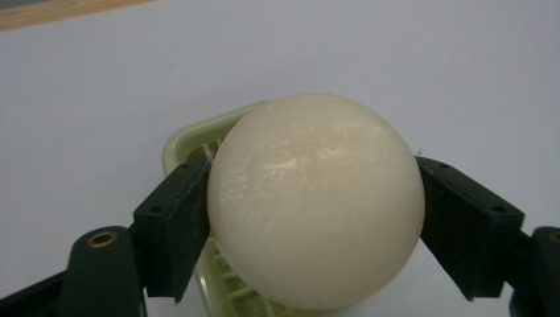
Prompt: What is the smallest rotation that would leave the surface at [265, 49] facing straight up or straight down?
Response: ~0 degrees.

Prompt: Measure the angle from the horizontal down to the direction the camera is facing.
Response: ~62 degrees.

